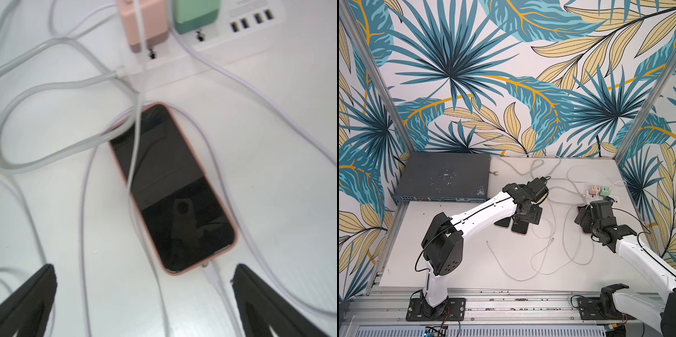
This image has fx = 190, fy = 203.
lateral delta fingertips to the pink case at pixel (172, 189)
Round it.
Roughly 3 cm right for the pink case at pixel (172, 189).
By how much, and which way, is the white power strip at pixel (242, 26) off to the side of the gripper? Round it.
Something like 10 cm right.
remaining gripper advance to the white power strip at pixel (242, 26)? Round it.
Estimated 16 cm.
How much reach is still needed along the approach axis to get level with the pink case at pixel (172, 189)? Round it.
Around 9 cm forward.
